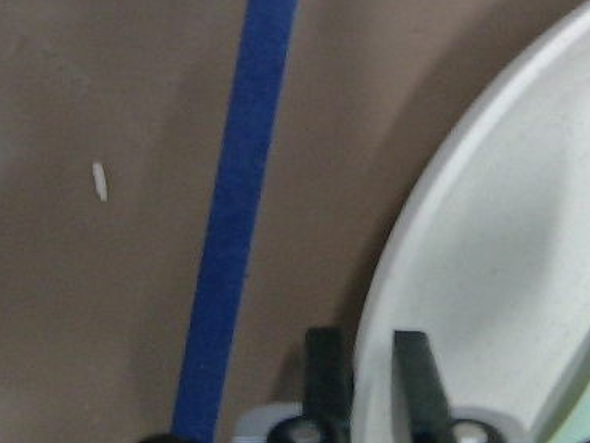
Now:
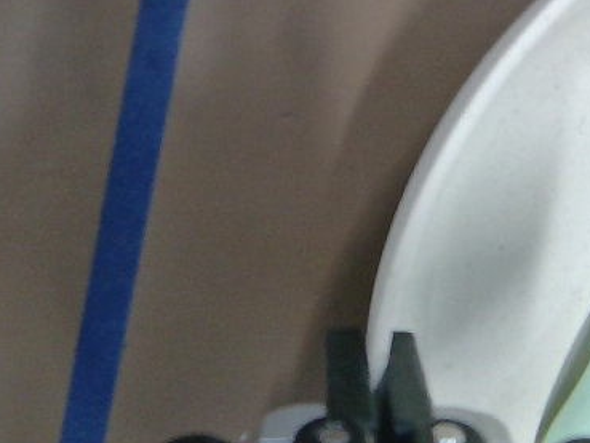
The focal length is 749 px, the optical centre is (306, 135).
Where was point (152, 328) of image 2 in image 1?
[273, 257]
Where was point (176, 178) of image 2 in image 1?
[300, 95]
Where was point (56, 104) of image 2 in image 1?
[179, 12]
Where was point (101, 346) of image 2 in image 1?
[221, 275]
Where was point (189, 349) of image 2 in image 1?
[310, 281]
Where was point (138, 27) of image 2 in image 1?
out of view
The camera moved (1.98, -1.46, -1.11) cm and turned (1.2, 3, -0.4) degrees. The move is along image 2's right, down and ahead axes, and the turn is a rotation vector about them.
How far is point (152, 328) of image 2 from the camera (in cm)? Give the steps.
In image 1: (273, 257)
Lens distortion: small
Without the rotation = (273, 257) rotated by (-1.2, -3, 0.4) degrees = (232, 273)
Parallax in x = 232 - 152 = 80 px
Pixels from centre = 232 - 306 = -74 px
Depth = (focal length * move right - pixels from centre * move ahead) / parallax = (749 * 1.98 - (-74) * (-1.11)) / 80 = (1483.02 - 82.14) / 80 = 1400.88 / 80 = 17.5 cm
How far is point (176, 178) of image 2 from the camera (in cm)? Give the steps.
In image 1: (300, 95)
Lens distortion: small
Without the rotation = (300, 95) rotated by (-1.2, -3, 0.4) degrees = (261, 110)
Parallax in x = 261 - 176 = 85 px
Pixels from centre = 261 - 306 = -45 px
Depth = (focal length * move right - pixels from centre * move ahead) / parallax = (749 * 1.98 - (-45) * (-1.11)) / 85 = (1483.02 - 49.95) / 85 = 1433.07 / 85 = 16.9 cm
